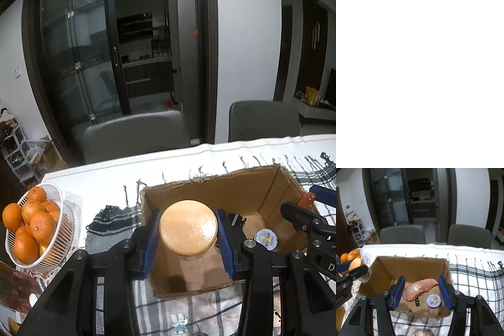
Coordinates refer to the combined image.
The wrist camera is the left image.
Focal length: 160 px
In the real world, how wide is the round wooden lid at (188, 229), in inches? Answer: Width-wise, the round wooden lid at (188, 229) comes in at 1.4 inches.
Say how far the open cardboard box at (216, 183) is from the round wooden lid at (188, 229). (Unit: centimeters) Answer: distance from the open cardboard box at (216, 183) to the round wooden lid at (188, 229) is roughly 14.9 centimeters
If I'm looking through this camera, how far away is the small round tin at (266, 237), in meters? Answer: The depth of the small round tin at (266, 237) is 0.273 meters.
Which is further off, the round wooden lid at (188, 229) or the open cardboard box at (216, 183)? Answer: Of the pair the round wooden lid at (188, 229) and the open cardboard box at (216, 183), the one farther out is the open cardboard box.
